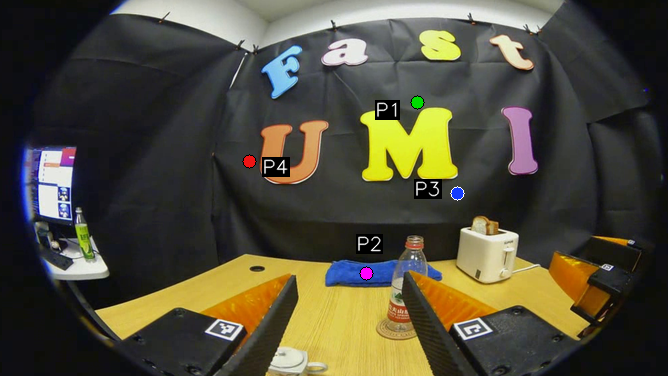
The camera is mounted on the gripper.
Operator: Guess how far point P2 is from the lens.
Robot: 57.9 centimeters
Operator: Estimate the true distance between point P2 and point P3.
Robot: 42.2 centimeters
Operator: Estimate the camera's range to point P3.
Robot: 62.3 centimeters
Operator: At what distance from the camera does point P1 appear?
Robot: 69.2 centimeters
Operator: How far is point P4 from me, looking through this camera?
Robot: 88.9 centimeters
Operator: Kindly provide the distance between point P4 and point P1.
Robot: 75.2 centimeters
